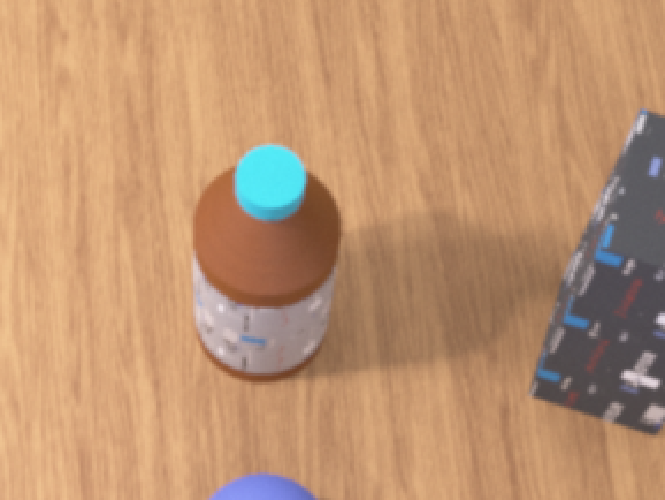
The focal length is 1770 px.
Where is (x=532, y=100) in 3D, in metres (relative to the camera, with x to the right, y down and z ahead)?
(0.111, -0.083, 0.990)

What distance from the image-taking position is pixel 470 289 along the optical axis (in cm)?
94.1

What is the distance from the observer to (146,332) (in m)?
0.919

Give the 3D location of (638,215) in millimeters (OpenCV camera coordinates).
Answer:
(129, -15, 755)

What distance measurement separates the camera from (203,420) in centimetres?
90.2

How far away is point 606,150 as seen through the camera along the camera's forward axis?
0.980 meters

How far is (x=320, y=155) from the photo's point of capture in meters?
0.968

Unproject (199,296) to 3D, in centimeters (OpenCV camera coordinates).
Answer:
(-6.5, 2.2, 85.8)

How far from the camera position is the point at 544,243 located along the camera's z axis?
37.59 inches

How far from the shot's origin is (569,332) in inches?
32.80

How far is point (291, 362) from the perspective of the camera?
0.894 meters

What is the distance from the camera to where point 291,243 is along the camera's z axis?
793 mm

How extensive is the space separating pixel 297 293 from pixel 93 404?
15.1 cm
